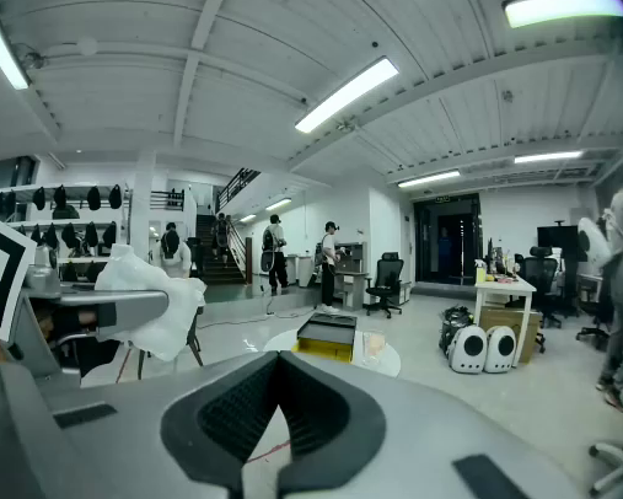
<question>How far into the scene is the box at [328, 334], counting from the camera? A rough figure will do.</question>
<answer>I'd say 0.6 m.</answer>
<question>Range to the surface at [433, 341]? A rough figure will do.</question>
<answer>The depth is 2.0 m.</answer>
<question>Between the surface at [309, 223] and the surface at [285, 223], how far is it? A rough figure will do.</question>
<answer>About 1.0 m.</answer>
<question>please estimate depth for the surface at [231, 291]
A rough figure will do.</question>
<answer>About 3.3 m.</answer>
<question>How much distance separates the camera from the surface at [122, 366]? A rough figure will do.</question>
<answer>Estimated at 1.0 m.</answer>
